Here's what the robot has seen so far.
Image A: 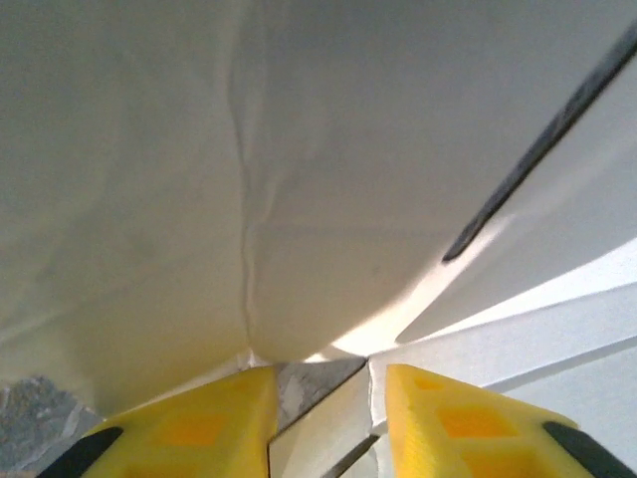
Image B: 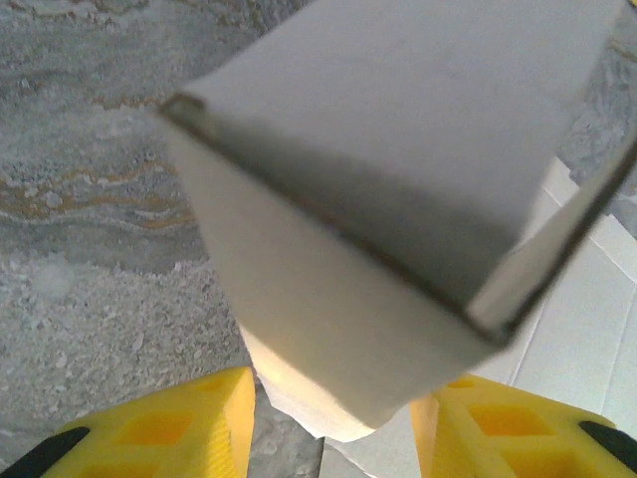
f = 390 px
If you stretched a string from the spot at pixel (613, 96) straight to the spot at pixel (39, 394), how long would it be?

~40.0 centimetres

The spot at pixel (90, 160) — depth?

~14.5 centimetres

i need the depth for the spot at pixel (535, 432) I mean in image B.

~6.4 centimetres

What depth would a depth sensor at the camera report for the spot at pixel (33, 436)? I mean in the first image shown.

~8.0 centimetres

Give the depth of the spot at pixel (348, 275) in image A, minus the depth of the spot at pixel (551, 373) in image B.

-10.5 centimetres

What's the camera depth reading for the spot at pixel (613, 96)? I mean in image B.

~30.4 centimetres

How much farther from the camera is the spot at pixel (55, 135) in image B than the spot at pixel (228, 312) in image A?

5.2 centimetres

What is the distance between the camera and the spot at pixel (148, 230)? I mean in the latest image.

~14.6 centimetres

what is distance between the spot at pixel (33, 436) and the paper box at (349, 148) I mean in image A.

~9.2 centimetres

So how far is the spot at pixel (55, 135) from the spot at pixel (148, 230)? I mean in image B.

~4.8 centimetres

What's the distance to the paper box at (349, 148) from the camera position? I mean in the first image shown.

~9.4 centimetres

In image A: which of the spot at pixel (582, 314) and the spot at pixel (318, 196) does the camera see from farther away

the spot at pixel (582, 314)

